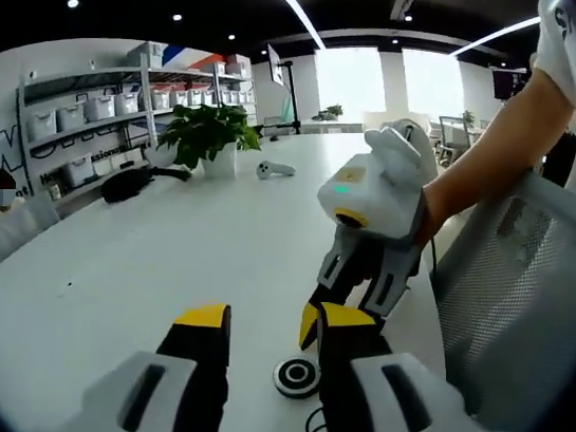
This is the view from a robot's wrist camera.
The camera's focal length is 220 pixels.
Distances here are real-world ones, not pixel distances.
How far is the spot at pixel (212,176) from the spot at pixel (333,52)? Round it. Spell it out.
Answer:
five hundred fifty-one centimetres
Find the depth of the spot at pixel (212,176). Round it. Spell it out.
Answer:
eighty centimetres
What distance is there between the spot at pixel (367,147) and the spot at pixel (393,372)? Round it. Spell it out.
Answer:
one hundred twenty-two centimetres
Is the spot at pixel (106,171) or is the spot at pixel (333,52) the farther one from the camera?
Answer:
the spot at pixel (333,52)
Tell me the distance from the viewpoint to the spot at pixel (469,200). Round it. Spell it out.
Answer:
nineteen centimetres
